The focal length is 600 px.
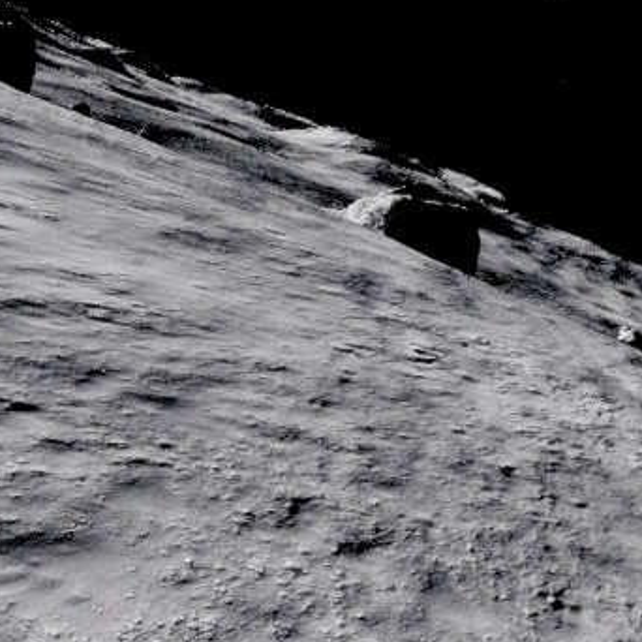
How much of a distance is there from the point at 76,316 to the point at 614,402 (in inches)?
778

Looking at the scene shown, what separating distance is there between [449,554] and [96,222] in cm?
1672

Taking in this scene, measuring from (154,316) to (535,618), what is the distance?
10033 mm

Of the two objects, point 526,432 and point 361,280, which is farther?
point 361,280

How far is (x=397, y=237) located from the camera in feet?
177

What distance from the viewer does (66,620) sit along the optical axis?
624 centimetres

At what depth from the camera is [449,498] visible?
434 inches

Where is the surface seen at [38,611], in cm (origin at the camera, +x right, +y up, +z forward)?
(-247, -255, 624)

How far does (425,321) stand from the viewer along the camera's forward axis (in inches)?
994

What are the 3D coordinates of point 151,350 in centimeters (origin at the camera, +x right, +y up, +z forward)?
(-327, -49, 1272)

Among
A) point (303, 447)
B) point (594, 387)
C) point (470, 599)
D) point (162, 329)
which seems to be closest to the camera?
point (470, 599)

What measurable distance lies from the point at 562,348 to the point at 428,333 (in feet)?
36.2

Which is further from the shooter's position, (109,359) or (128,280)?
(128,280)

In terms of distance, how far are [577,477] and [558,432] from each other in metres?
3.01

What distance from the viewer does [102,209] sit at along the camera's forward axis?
23416mm

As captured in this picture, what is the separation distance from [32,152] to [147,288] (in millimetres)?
16247

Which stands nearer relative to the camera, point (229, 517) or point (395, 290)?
point (229, 517)

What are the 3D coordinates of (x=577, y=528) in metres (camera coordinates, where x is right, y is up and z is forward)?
(4.98, -3.96, 11.61)

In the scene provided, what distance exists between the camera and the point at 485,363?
866 inches

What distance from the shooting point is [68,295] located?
13998 millimetres

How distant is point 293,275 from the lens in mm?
24843

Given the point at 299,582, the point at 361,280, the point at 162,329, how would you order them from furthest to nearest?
the point at 361,280
the point at 162,329
the point at 299,582

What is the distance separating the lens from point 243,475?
9489 millimetres
